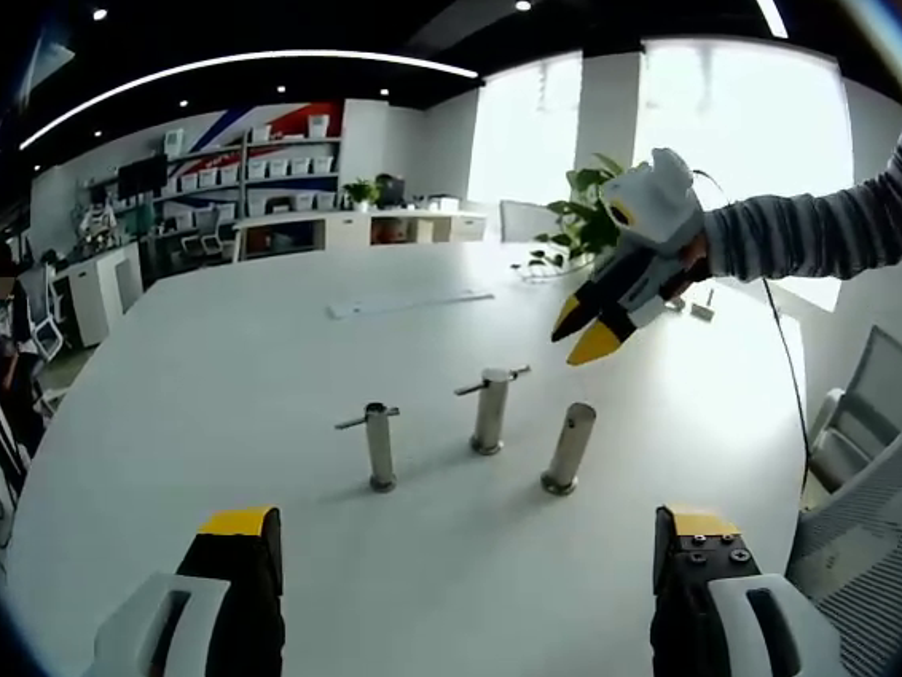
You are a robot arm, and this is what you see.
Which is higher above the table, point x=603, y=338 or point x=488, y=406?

point x=603, y=338

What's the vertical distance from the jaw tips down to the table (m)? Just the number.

0.072

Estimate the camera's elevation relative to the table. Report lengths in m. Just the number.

0.178

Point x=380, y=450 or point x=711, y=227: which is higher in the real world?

point x=711, y=227

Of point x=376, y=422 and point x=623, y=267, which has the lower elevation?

point x=376, y=422

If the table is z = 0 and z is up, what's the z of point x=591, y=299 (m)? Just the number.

0.102

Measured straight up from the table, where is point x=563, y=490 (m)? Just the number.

0.000

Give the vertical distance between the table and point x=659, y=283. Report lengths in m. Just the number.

0.138

